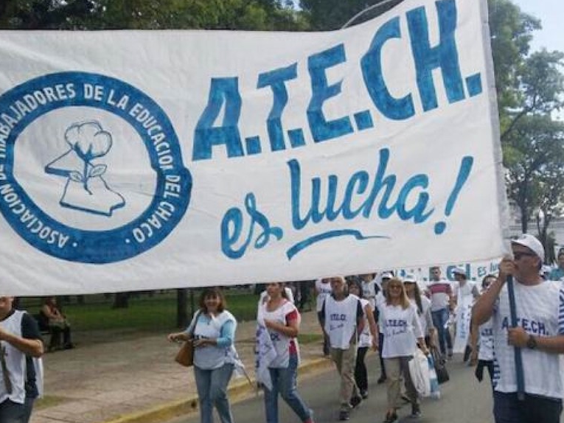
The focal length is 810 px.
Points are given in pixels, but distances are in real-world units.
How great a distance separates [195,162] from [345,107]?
833 millimetres

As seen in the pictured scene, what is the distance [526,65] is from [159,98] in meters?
43.2

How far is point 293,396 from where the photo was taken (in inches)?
304

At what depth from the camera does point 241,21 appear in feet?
67.3

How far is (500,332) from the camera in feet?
14.8

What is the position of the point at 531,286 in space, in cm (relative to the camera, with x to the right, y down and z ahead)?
(137, 41, 444)

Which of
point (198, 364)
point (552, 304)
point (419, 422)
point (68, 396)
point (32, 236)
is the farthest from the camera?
point (68, 396)

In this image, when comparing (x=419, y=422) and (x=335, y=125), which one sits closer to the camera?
(x=335, y=125)

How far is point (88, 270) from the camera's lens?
373 centimetres

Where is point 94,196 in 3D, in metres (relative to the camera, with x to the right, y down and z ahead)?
(-0.87, -0.07, 3.77)

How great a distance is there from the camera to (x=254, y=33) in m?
4.09

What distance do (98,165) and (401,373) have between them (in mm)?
5887

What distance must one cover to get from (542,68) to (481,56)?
143 feet

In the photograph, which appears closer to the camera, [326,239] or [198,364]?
[326,239]

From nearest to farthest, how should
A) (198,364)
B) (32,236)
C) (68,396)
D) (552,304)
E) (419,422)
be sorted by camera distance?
(32,236)
(552,304)
(198,364)
(419,422)
(68,396)

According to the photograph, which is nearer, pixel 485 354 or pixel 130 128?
pixel 130 128

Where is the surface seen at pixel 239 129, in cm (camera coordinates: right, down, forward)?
(-21, -40, 401)

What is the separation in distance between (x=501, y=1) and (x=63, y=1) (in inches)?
944

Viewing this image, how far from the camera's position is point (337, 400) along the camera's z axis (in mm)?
10551

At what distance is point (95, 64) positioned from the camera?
3.81 meters

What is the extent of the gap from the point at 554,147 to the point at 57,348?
42093mm

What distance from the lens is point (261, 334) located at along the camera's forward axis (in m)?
7.74

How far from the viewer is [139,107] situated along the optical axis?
384 cm
